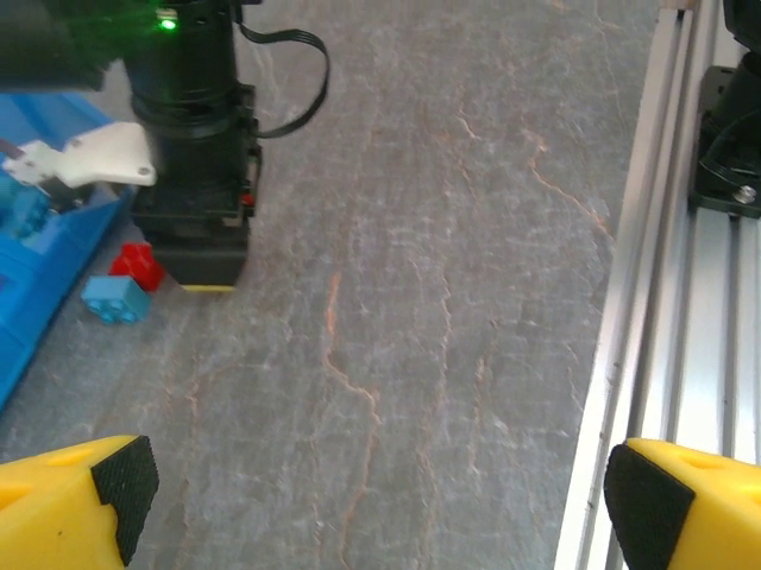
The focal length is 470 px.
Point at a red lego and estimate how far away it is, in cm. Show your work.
Pixel: (136, 261)
Opposite edges: (120, 255), (163, 275)
Size in the image = √((163 − 120)² + (275 − 255)²) = 47 px
Physical size ≈ 3.5 cm
Depth = focal length × physical size / size in the image = 470 × 3.5 / 47 = 35.0 cm
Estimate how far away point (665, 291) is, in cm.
33.2
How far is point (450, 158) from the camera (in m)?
0.430
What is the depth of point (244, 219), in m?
0.298
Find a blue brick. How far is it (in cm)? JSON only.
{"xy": [117, 299], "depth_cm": 32.7}
